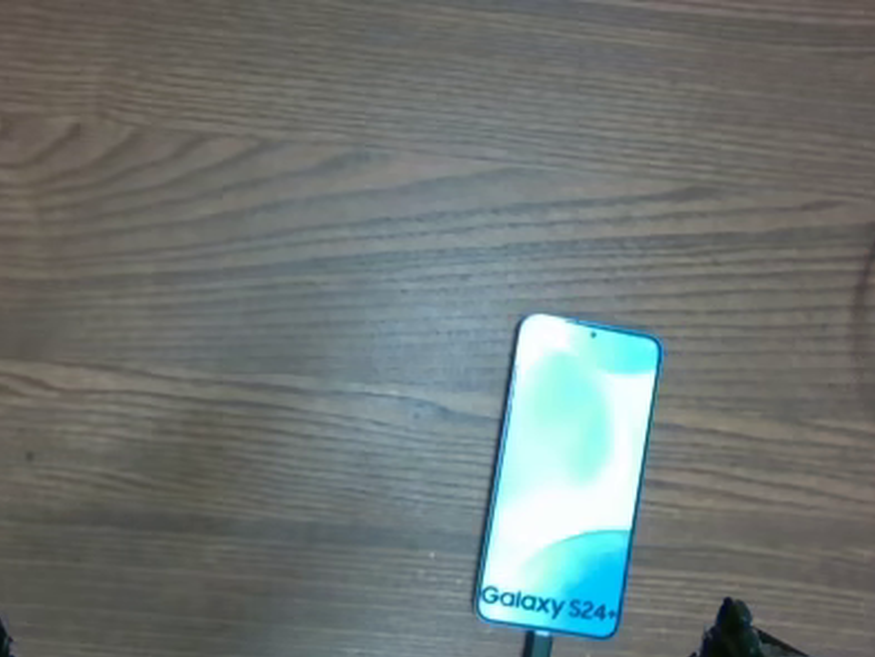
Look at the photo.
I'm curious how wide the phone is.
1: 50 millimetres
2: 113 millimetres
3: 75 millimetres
3: 75 millimetres
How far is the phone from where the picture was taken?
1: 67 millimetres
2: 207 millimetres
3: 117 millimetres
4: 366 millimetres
4: 366 millimetres
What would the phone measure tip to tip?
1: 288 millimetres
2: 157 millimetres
2: 157 millimetres
